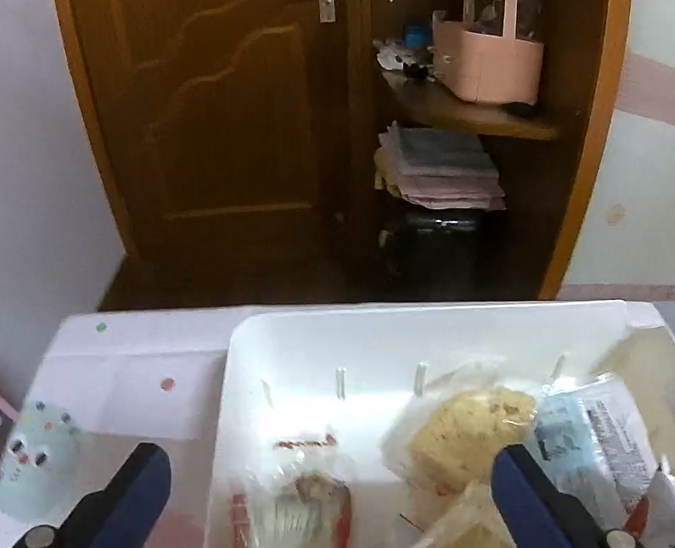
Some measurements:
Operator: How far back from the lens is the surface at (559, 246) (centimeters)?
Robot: The camera is separated from the surface at (559, 246) by 79.2 centimeters.
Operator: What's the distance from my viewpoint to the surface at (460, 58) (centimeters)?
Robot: The surface at (460, 58) lies at roughly 75.1 centimeters from the camera.
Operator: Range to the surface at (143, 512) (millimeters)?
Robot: The estimated depth of the surface at (143, 512) from the camera is 82 millimeters.
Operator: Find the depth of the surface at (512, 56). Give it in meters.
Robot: The surface at (512, 56) has a depth from the camera of 0.713 meters.
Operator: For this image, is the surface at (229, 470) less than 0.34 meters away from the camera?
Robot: yep
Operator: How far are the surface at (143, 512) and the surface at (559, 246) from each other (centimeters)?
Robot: The Euclidean distance from the surface at (143, 512) to the surface at (559, 246) measures 87.2 centimeters.
